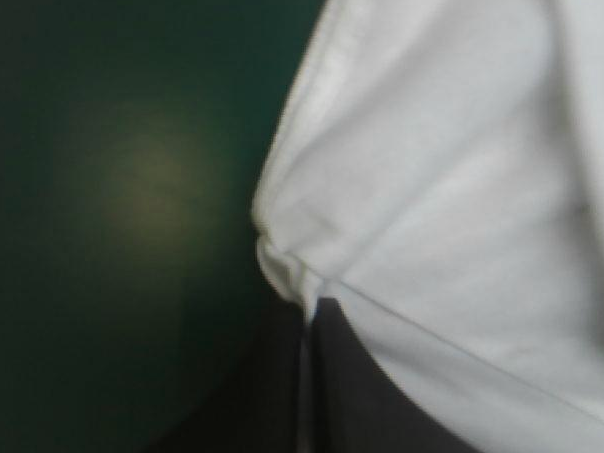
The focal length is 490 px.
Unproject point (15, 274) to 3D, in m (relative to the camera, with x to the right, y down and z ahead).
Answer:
(-0.076, 0.013, 0.135)

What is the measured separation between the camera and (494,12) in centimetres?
12.1

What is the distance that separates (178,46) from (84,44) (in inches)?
0.92

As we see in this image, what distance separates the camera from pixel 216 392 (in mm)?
79

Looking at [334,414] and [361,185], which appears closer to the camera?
[334,414]

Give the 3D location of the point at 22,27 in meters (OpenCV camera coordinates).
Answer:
(-0.068, -0.049, 0.120)

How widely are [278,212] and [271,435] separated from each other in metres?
0.06

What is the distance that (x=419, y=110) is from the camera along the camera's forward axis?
0.12m

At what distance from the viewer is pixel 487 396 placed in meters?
0.12

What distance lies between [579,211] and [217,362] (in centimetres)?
9.9

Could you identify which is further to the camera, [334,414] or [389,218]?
[389,218]

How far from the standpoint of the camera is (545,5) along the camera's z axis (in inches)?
4.75

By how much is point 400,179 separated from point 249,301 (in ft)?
0.16

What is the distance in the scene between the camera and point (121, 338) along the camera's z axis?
134 millimetres

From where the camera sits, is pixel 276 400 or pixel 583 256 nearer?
pixel 276 400

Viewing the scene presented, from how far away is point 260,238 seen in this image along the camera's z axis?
0.400 feet

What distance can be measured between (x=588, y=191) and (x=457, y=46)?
4.8cm

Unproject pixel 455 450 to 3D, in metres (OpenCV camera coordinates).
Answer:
(0.019, 0.028, 0.063)

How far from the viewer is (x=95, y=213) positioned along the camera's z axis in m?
0.13

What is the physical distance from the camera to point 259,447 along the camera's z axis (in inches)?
2.50

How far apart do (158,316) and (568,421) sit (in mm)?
105
